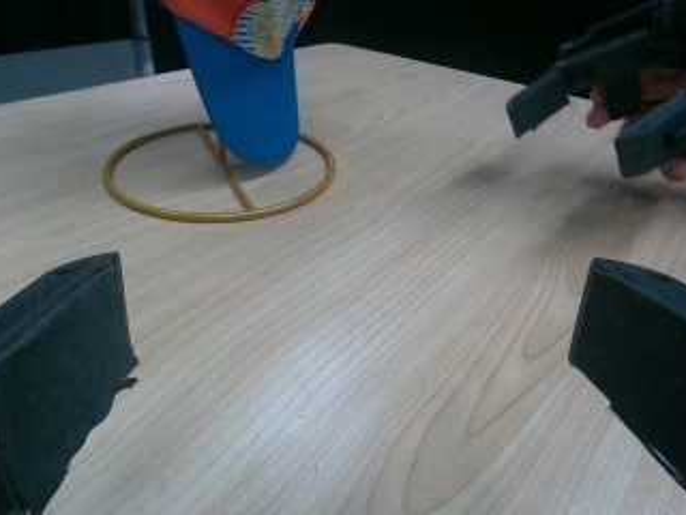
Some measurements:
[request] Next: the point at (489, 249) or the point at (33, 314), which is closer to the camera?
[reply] The point at (33, 314)
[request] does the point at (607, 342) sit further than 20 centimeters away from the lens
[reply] No
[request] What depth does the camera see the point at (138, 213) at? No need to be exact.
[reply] 27 centimeters
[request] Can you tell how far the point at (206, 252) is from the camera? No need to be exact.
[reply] 24 centimeters
